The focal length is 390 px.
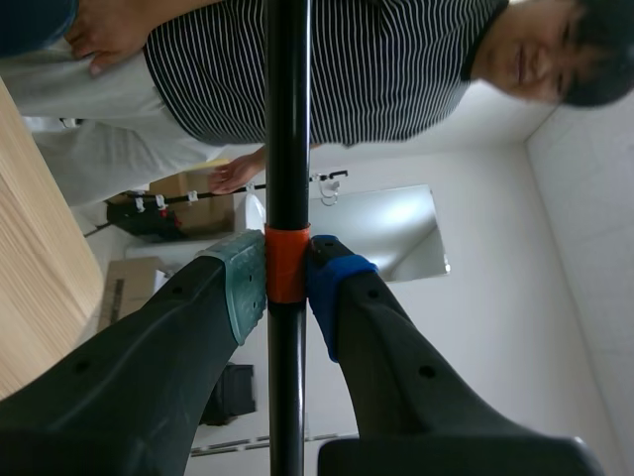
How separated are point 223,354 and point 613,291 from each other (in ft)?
7.782

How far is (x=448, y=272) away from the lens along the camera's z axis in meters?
2.404

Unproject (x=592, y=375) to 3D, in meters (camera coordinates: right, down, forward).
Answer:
(1.558, 0.807, 2.210)

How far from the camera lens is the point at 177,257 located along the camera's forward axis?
82.12 inches

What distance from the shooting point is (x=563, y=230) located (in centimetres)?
229.8

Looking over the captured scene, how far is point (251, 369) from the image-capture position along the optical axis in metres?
2.134

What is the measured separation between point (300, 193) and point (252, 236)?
0.78 inches

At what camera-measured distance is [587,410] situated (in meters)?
2.164

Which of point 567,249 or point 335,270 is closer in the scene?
point 335,270

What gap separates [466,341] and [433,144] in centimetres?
124.4

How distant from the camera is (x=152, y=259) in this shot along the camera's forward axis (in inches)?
76.60

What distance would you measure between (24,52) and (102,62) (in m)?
0.186

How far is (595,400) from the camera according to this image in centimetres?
217.8

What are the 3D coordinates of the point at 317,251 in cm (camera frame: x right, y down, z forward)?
(-0.2, 0.5, 11.3)

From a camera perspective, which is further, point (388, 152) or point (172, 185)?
point (388, 152)

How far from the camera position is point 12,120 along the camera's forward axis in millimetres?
421

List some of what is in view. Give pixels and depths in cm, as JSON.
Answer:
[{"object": "black rod", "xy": [287, 118], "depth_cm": 10.8}]

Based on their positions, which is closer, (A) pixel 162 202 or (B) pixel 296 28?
(B) pixel 296 28
